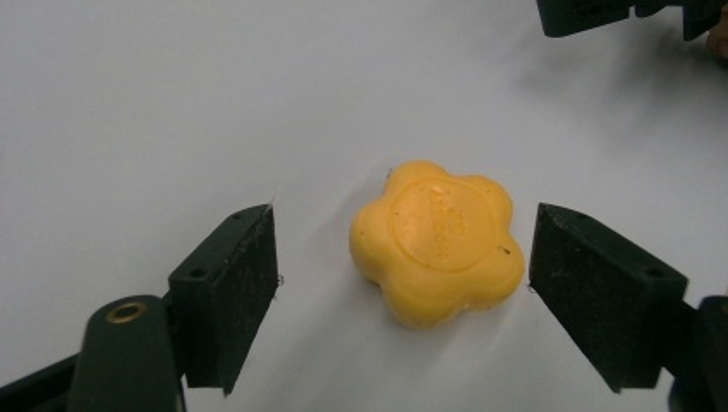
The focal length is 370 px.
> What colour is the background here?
The background is light grey.
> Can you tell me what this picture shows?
It shows a yellow-orange flower-shaped object on a pale surface between two dark gripper jaws, with part of another dark object at the top right.
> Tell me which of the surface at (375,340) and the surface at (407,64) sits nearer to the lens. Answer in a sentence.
The surface at (375,340) is in front.
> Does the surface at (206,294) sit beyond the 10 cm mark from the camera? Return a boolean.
False
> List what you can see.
Yellow-orange flower-shaped object, dark gripper jaws, another dark object
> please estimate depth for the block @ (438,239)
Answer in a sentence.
It's 13.2 cm away.
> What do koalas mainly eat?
Koalas mainly eat eucalyptus leaves.
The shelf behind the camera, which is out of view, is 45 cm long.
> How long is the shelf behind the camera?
The shelf is 45 cm long.
